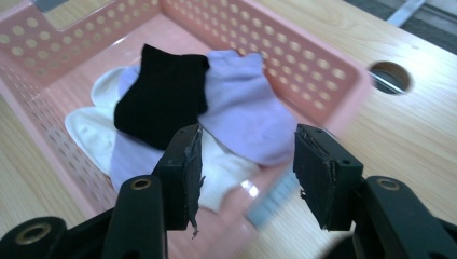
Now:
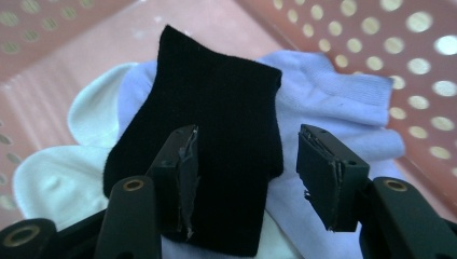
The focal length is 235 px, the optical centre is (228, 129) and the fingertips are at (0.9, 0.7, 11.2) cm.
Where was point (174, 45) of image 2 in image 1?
[149, 54]
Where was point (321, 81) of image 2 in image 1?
[232, 62]
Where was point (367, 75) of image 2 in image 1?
[251, 53]
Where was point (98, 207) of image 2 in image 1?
[109, 144]
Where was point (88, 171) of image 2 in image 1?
[103, 121]
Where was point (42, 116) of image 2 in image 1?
[71, 102]
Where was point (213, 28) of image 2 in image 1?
[167, 40]
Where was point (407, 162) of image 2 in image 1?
[284, 98]
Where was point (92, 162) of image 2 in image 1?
[106, 115]
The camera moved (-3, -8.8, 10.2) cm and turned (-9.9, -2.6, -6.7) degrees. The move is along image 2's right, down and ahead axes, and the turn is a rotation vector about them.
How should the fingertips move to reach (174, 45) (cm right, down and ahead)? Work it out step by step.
Same point in image 1: (149, 54)
Lens distortion: small
Without the rotation = (149, 54) rotated by (9.9, 2.6, 6.7) degrees = (167, -1)
Parallax in y = -1 - 45 = -46 px
Pixels from centre = -1 - 129 = -130 px
Depth = (focal length × move down - pixels from centre × move ahead) / parallax = (235 × (-8.8) - (-130) × 10.2) / (-46) = (-2068 - (-1326)) / (-46) = -742 / (-46) = 16.1 cm
Right of the camera = (x - centre x) × depth / focal length = (174 - 228) × 16.1 / 235 = -3.7 cm
Down from the camera = (y - centre y) × depth / focal length = (45 - 129) × 16.1 / 235 = -5.8 cm
Offset = (right, down, depth) - fingertips = (-3.7, -5.8, 16.1) - (0.9, 0.7, 11.2) = (-4.6, -6.5, 4.9) cm
Would the fingertips close on that exact spot? no
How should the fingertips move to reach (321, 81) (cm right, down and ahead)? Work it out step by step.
Same point in image 1: (232, 62)
Lens distortion: small
Without the rotation = (232, 62) rotated by (9.9, 2.6, 6.7) degrees = (254, 17)
Parallax in x = 254 - 321 = -67 px
Pixels from centre = 254 - 228 = 26 px
Depth = (focal length × move right - pixels from centre × move ahead) / parallax = (235 × (-3) - 26 × 10.2) / (-67) = (-705 - 265.2) / (-67) = -970.2 / (-67) = 14.5 cm
Right of the camera = (x - centre x) × depth / focal length = (321 - 228) × 14.5 / 235 = 5.7 cm
Down from the camera = (y - centre y) × depth / focal length = (81 - 129) × 14.5 / 235 = -3.0 cm
Offset = (right, down, depth) - fingertips = (5.7, -3.0, 14.5) - (0.9, 0.7, 11.2) = (4.8, -3.7, 3.3) cm
Would the fingertips close on that exact spot? no
